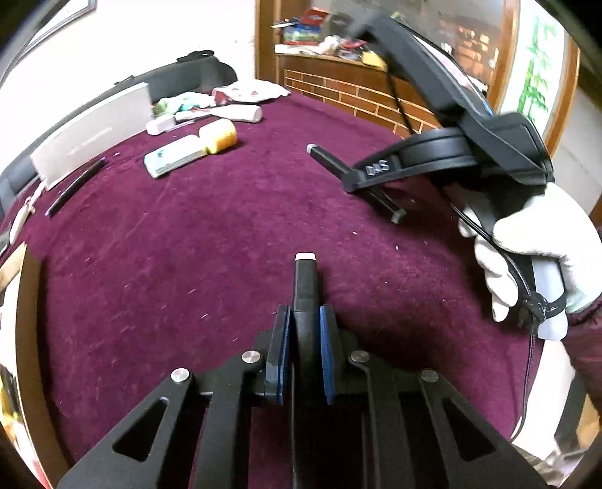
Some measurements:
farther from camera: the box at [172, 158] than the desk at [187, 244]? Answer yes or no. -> yes
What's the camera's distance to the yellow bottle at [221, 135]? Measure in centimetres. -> Depth: 24.3 cm.
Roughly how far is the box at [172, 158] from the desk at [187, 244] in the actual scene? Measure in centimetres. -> About 13.6 cm.
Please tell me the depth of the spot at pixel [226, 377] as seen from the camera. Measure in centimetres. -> Looks like 6.5 cm.
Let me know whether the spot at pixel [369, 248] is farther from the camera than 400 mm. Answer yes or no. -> no
